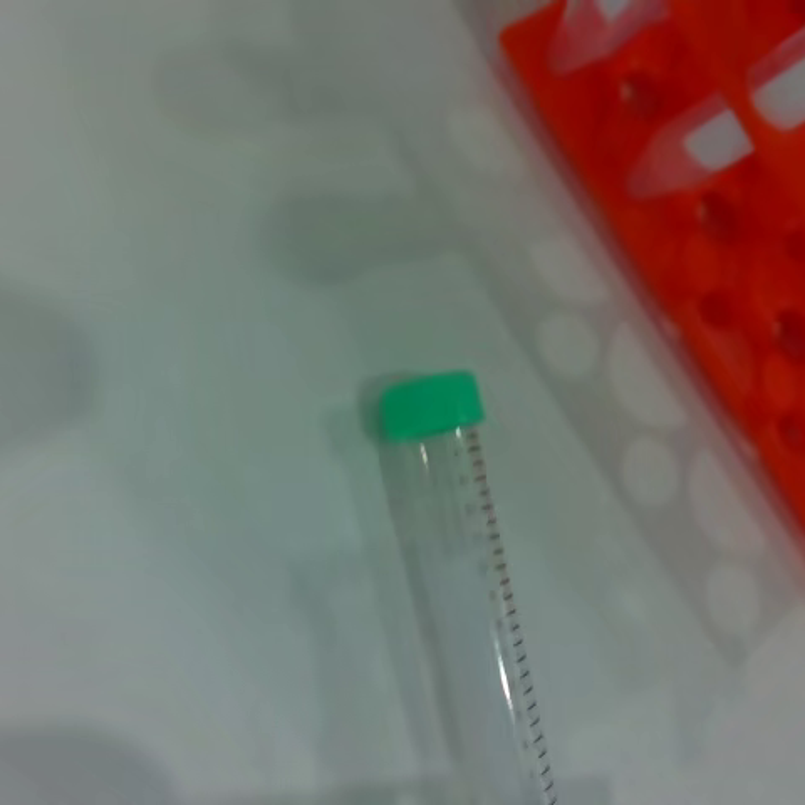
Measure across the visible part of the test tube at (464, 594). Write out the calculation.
True size ≈ 2.0 cm
Edges: (418, 604), (510, 586)
Size in pixels = sqrt((510 - 418)^2 + (604 - 586)^2) = 94 px
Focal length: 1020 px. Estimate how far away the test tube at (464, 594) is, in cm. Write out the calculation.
Distance = focal length * true size / size in pixels = 1020 * 2.0 / 94 = 21.7 cm
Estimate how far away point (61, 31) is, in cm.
19.8
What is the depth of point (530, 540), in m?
0.219
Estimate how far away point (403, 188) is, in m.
0.223
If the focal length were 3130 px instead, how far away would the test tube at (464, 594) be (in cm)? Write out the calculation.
Distance = focal length * true size / size in pixels = 3130 * 2.0 / 94 = 66.6 cm
